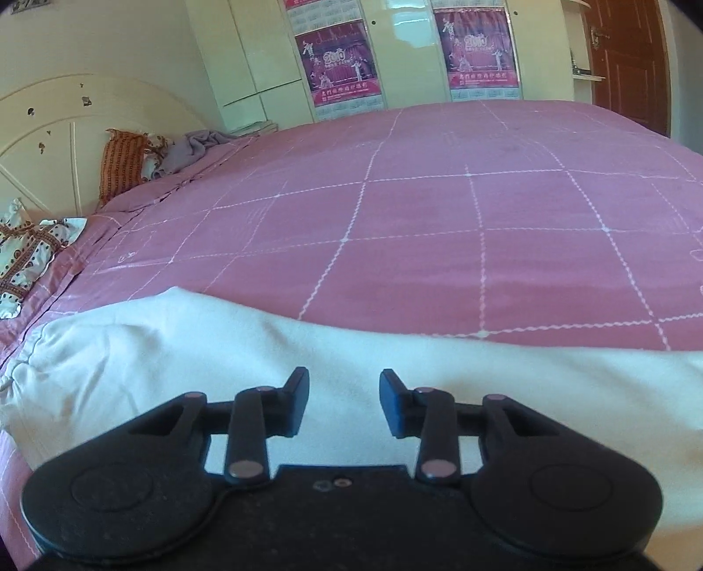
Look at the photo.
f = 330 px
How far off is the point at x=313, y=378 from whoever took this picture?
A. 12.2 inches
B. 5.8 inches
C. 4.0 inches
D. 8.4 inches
D
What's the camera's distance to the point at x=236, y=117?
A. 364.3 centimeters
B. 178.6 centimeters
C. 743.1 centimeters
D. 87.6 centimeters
B
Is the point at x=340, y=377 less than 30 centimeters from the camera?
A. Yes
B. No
A
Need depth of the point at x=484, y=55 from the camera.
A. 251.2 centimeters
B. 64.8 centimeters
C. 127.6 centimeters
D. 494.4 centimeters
C
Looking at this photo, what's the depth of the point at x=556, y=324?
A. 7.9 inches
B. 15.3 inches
A
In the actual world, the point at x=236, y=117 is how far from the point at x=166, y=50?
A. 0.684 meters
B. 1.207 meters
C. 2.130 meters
A
